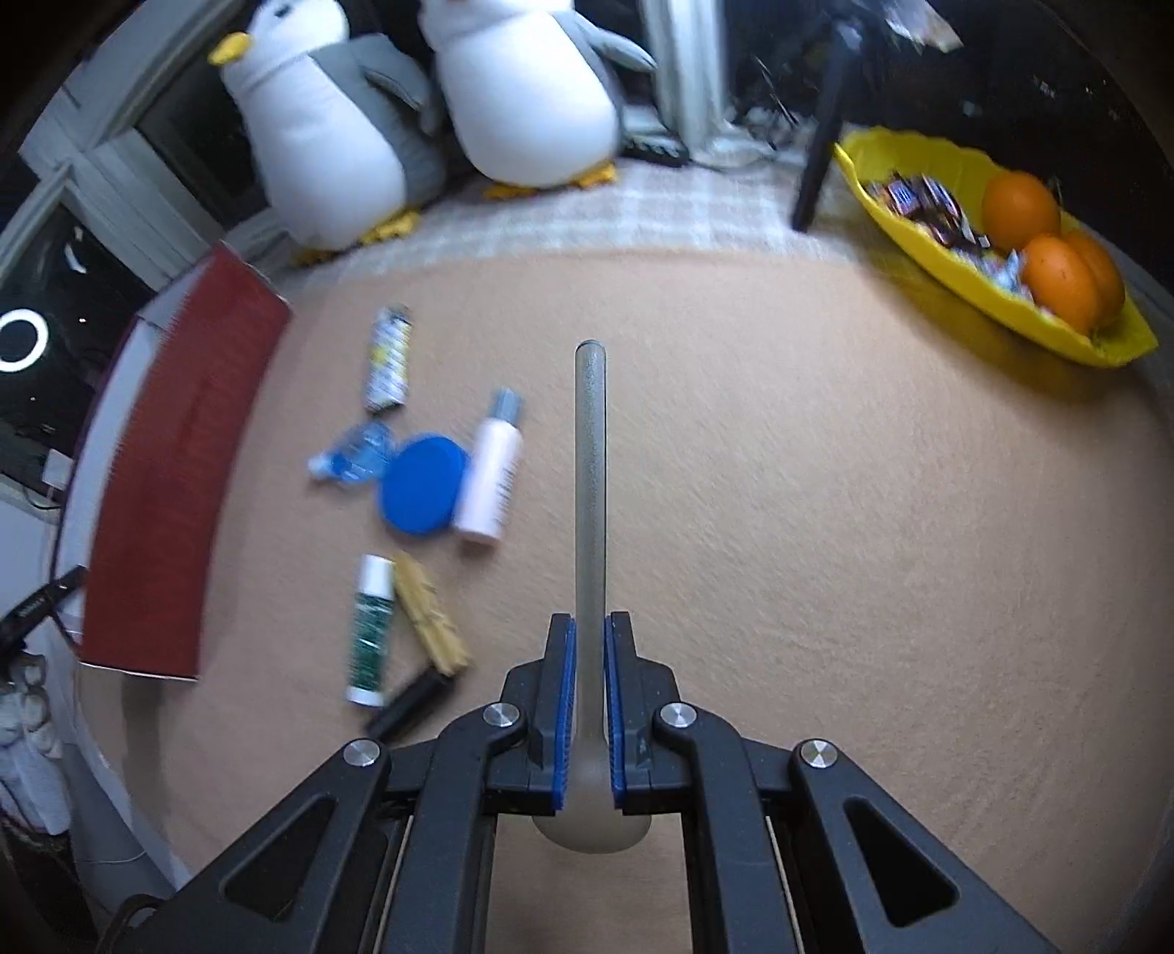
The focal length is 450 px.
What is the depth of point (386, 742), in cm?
17.2
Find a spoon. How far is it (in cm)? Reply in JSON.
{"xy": [591, 470], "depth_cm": 12.4}
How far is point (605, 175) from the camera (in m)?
0.27
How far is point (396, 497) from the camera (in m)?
0.21
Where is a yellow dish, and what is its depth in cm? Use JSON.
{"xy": [910, 242], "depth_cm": 17.2}
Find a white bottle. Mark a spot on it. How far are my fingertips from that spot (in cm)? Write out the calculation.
Where the fingertips would meet: pixel (592, 634), depth ≈ 12.9 cm
White bottle: pixel (490, 477), depth ≈ 19.4 cm
Ahead = object depth - fingertip depth = 19.4 - 12.9 = 6.5 cm
Right of the fingertips ≈ -4.4 cm
Down from the fingertips ≈ -5.0 cm
Total distance = sqrt(ahead^2 + right^2 + down^2) = sqrt(6.5^2 + (-4.4)^2 + (-5.0)^2) = 9.3 cm
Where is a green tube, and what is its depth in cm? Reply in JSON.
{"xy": [371, 630], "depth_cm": 18.8}
